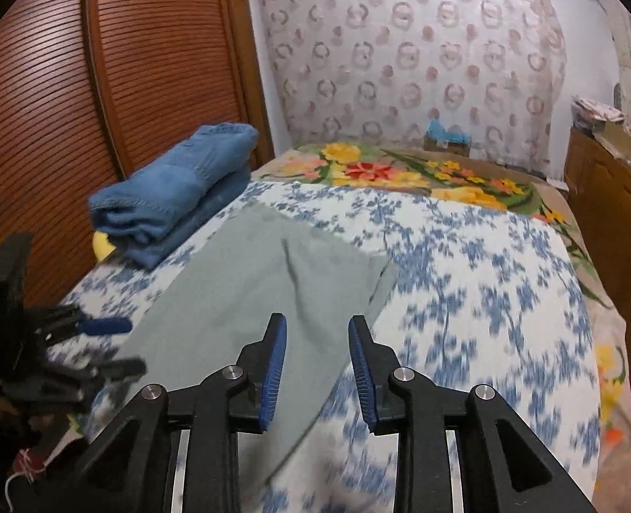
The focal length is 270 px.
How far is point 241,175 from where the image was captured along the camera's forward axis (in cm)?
45.9

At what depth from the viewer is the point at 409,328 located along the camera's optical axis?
219 mm

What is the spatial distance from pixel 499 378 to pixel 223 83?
1384mm

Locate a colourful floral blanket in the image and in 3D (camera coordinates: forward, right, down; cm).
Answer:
[412, 175], at (107.5, 41.5, -34.4)

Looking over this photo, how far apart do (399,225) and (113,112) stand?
3.053 ft

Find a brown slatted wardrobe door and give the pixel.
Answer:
(50, 104)

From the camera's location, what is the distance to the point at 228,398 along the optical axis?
0.07m

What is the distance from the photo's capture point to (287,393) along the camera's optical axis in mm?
189

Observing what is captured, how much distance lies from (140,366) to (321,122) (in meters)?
2.22

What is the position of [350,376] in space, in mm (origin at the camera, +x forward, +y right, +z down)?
(194, 27, 93)

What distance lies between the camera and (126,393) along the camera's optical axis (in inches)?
7.39

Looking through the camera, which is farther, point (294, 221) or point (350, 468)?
point (294, 221)

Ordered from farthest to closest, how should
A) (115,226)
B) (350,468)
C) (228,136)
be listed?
(228,136), (115,226), (350,468)

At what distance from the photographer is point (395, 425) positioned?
6.5 centimetres

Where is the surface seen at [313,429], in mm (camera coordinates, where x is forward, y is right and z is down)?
(165, -1, 122)

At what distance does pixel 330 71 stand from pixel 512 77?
1.36 m

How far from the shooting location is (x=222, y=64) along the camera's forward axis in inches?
38.82

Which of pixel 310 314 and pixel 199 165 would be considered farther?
pixel 199 165

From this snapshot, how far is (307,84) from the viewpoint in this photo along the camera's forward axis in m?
1.86
